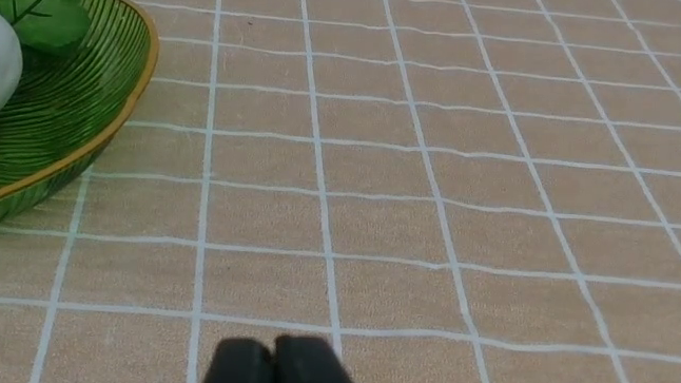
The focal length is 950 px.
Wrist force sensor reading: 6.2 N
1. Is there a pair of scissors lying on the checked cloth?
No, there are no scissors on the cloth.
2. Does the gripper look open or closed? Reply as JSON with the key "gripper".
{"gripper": "closed"}
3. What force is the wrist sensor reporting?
6.2 N
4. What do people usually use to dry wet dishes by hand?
A dish towel
5. How far from the camera would you say the spot at 117,185 is? Reply in plain English.
The spot at 117,185 sits about 37.9 centimetres away.
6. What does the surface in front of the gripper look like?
It is a tan or beige surface with a grid of pale lines, like a checked tablecloth.
